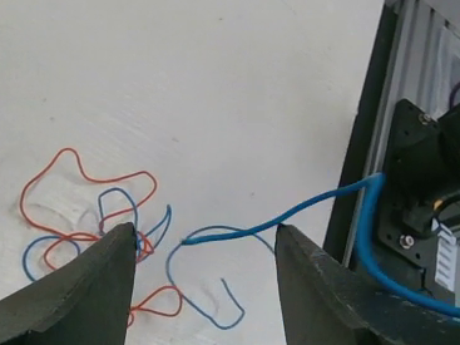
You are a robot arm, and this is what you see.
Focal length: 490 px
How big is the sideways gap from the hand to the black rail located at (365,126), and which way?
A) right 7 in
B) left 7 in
A
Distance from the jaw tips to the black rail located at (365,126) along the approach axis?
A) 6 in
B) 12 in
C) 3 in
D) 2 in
B
